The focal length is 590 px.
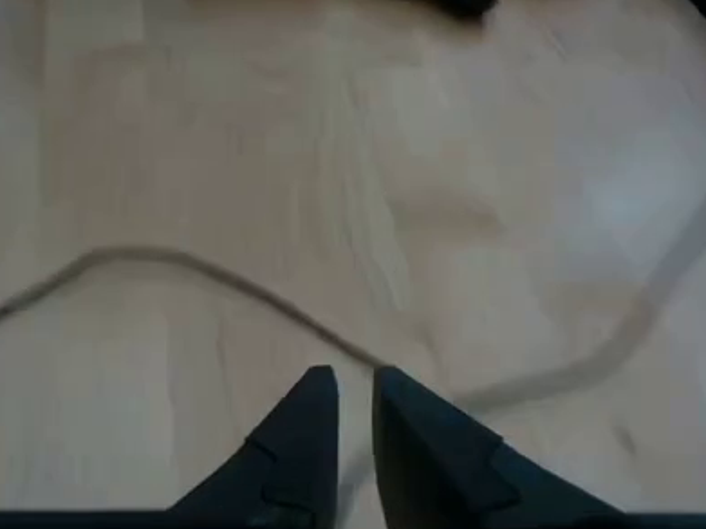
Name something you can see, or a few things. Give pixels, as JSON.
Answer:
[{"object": "thin black wire", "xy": [170, 257]}]

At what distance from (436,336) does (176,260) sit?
9.4cm

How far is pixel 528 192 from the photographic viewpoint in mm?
249

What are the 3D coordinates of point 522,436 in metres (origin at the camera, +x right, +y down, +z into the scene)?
(0.053, 0.054, 0.188)

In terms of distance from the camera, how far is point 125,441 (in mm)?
163

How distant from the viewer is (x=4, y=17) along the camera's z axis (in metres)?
0.257

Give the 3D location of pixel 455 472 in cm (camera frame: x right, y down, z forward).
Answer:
(1.2, 2.4, 6.7)

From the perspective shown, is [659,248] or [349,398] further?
[659,248]

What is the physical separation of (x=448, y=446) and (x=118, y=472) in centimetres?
12.1

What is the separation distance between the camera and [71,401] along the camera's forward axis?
0.549ft

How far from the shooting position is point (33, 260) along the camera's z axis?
19.1 cm

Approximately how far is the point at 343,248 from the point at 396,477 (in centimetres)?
13.4

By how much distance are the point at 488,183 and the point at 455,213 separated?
0.024 meters

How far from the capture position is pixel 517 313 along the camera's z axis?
214 millimetres

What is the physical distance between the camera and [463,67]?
28.9cm

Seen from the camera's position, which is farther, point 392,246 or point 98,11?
point 98,11

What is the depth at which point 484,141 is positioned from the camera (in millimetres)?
262

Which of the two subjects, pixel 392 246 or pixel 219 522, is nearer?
pixel 219 522
